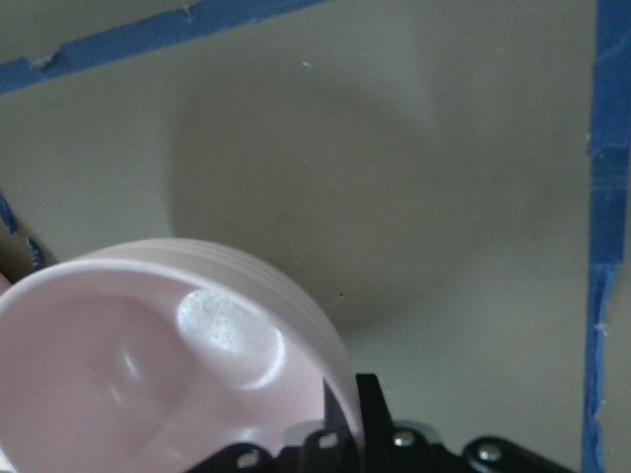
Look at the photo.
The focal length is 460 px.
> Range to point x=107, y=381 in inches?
6.4 inches
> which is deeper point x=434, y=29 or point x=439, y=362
Point x=439, y=362
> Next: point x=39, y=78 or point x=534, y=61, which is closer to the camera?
Point x=534, y=61
